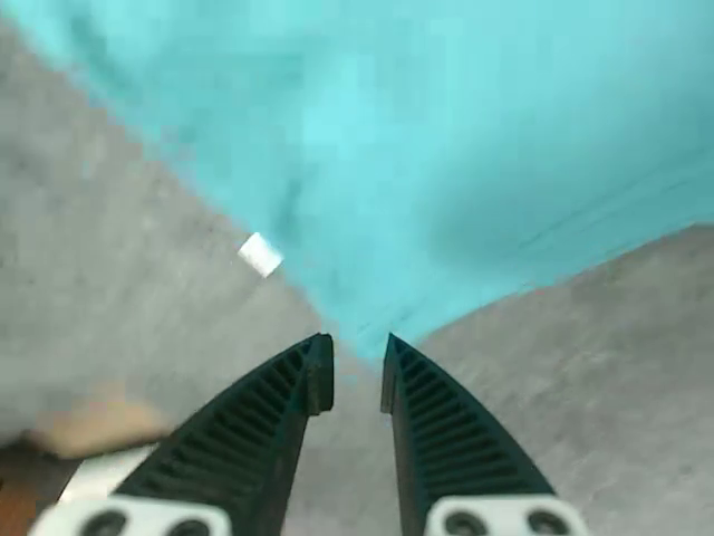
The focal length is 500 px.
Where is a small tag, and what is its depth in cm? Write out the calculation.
Position in the image: (260, 256)
Endpoints: (245, 241), (276, 268)
Size in pixels = sqrt((276 - 245)^2 + (268 - 241)^2) = 41 px
True size: about 1.5 cm
Distance = focal length * true size / size in pixels = 500 * 1.5 / 41 = 18.3 cm
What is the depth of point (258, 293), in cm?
19.7
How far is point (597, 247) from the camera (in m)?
0.176
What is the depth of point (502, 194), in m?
0.169
